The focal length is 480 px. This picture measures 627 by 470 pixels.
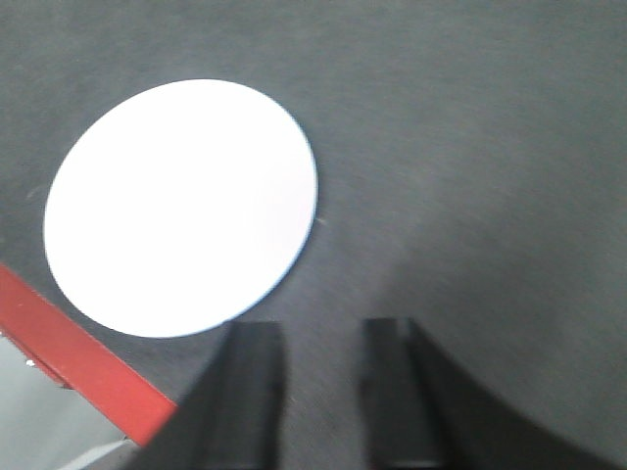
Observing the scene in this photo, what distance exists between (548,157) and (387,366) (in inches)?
10.76

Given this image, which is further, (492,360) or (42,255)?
(42,255)

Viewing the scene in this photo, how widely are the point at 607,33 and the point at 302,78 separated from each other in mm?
221

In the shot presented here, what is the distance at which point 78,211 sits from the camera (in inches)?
13.85

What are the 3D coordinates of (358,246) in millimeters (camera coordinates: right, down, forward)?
(29, 18, 315)

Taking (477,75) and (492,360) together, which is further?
(477,75)

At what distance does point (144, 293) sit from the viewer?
12.33 inches

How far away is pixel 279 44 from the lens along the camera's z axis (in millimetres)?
388

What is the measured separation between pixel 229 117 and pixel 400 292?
180 millimetres

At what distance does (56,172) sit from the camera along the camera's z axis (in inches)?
14.65

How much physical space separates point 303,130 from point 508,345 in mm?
196

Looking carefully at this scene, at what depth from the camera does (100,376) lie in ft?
1.016

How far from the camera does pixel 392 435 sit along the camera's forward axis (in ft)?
0.248

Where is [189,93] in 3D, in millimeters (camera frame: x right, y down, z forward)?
(-95, -96, 373)

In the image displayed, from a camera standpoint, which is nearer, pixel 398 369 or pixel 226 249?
pixel 398 369

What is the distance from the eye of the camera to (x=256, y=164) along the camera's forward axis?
349 millimetres

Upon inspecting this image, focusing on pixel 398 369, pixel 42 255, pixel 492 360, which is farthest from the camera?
pixel 42 255

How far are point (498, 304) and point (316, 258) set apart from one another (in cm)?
11.3

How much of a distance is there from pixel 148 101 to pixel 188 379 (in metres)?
0.210

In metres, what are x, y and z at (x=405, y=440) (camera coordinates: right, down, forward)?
(0.014, 0.034, 0.074)

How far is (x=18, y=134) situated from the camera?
0.389 metres

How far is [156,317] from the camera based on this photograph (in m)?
0.301

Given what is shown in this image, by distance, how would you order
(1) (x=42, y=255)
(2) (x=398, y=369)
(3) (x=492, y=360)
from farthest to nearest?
(1) (x=42, y=255) > (3) (x=492, y=360) > (2) (x=398, y=369)
